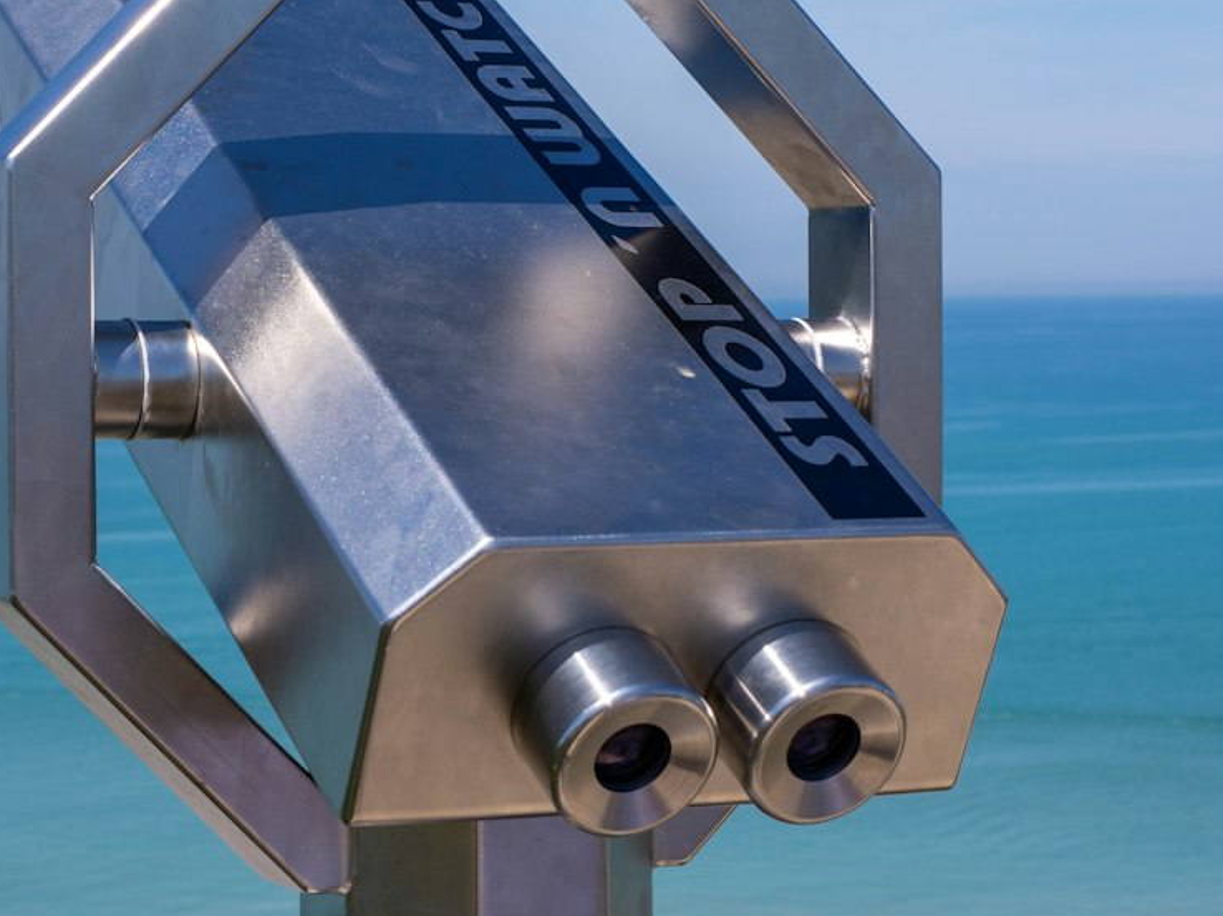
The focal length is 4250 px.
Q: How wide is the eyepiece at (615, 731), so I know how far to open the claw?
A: The span of the eyepiece at (615, 731) from edge to edge is 0.06 meters.
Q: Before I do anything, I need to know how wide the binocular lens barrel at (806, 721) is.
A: The binocular lens barrel at (806, 721) is approximately 0.05 meters in width.
